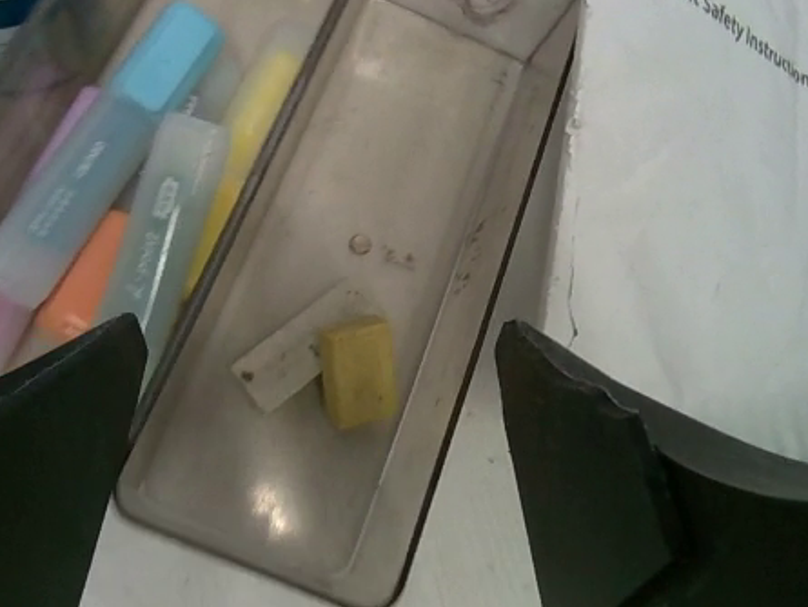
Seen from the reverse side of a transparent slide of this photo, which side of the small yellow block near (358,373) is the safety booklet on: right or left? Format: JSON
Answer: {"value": "left"}
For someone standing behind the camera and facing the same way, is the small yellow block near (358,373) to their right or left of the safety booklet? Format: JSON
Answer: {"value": "left"}
